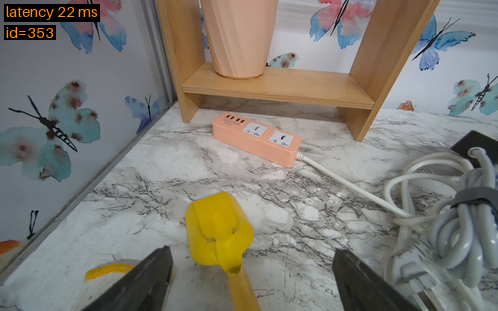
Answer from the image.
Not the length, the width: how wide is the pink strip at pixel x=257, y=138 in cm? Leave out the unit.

5.5

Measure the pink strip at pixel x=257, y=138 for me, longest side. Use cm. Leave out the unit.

15.3

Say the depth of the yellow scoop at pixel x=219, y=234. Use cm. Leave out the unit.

17.4

